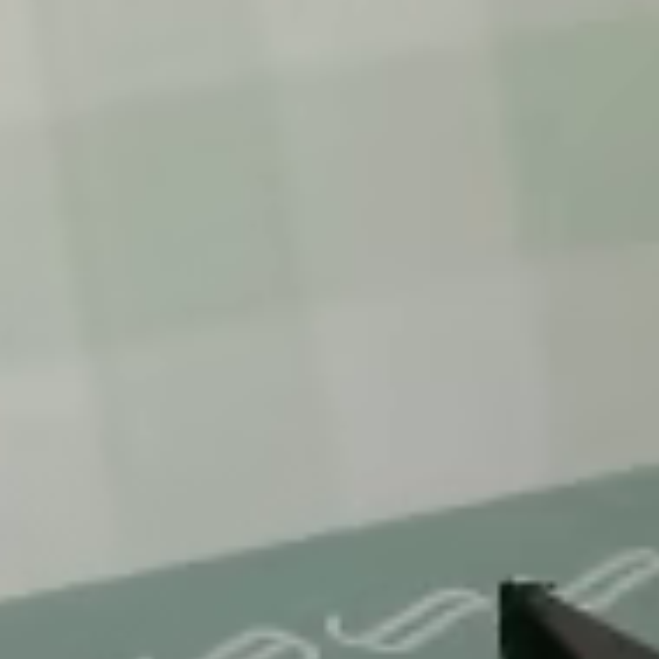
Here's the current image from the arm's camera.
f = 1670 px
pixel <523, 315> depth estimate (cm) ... 30.3
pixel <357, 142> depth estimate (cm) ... 29.4
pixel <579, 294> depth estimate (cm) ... 30.4
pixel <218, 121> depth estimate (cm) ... 28.9
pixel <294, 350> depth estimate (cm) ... 29.6
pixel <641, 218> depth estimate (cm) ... 30.5
